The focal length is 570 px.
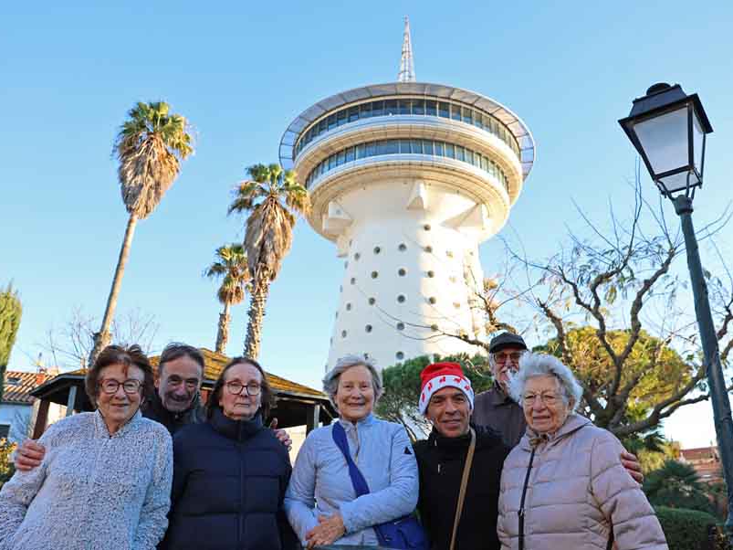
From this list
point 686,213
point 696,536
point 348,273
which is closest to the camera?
point 686,213

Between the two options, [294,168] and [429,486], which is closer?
[429,486]

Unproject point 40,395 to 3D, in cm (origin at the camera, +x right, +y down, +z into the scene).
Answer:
(-690, 254, 1192)

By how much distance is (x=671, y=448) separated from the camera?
25.3 m

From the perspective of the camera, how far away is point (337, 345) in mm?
31267

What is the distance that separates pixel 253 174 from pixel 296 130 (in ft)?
48.2

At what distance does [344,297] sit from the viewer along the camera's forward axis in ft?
105

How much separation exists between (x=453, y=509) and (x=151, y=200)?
59.8 feet

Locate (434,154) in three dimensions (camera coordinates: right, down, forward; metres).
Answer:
(3.84, -6.74, 31.79)

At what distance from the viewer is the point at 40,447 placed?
2772mm

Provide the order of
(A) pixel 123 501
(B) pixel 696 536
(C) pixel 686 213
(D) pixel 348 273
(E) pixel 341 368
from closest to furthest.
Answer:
1. (A) pixel 123 501
2. (E) pixel 341 368
3. (C) pixel 686 213
4. (B) pixel 696 536
5. (D) pixel 348 273

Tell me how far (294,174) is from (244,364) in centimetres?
2106

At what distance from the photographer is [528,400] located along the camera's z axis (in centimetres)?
290

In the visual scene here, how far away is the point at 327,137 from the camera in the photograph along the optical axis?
33.2m

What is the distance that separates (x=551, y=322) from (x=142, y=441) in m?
8.09

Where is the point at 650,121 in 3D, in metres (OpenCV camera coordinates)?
(1.99, -1.08, 3.99)

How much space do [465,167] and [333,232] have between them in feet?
29.7

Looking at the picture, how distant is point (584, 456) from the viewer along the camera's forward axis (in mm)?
2647

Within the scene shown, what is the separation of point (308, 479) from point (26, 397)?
3415 cm

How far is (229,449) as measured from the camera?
3059 mm

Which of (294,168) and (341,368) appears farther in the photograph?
(294,168)

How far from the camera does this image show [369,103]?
3316cm
